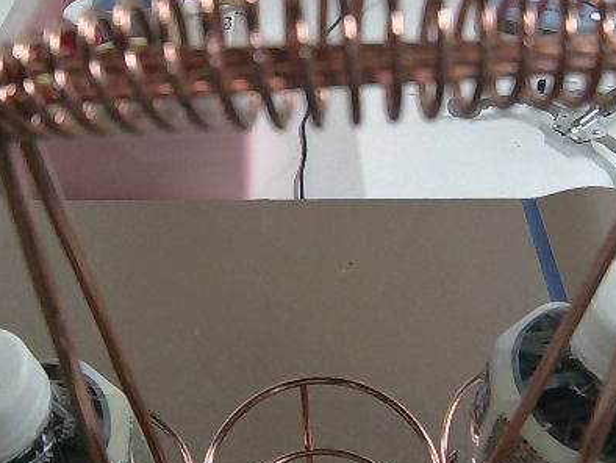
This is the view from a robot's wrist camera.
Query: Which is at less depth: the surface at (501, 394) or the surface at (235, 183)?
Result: the surface at (501, 394)
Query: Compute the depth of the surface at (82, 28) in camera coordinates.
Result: 3.2 inches
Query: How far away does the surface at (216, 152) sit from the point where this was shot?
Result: 24.5 inches
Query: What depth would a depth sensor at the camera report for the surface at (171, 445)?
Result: 15.7 inches
